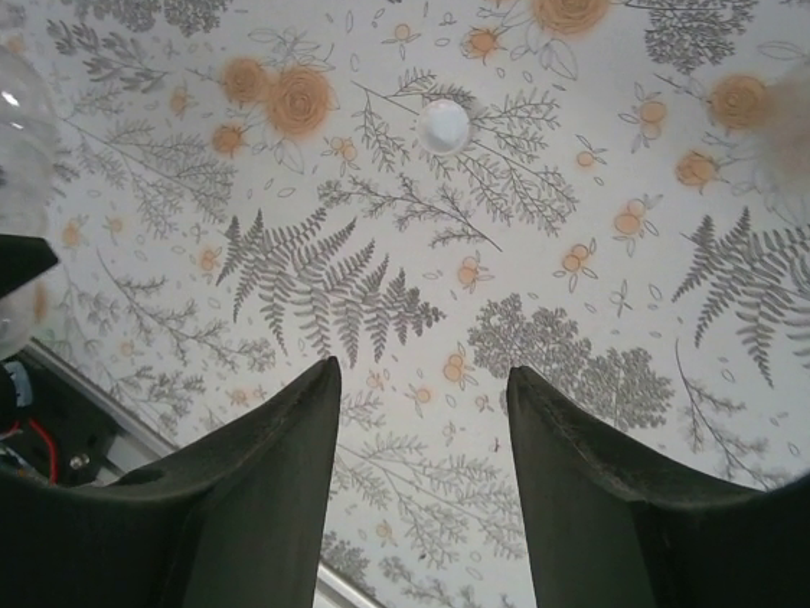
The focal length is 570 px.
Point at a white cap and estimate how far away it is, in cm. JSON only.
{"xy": [443, 127], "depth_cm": 33.5}
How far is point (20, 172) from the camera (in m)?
0.245
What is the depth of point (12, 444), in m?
0.428
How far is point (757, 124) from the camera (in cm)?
29.3
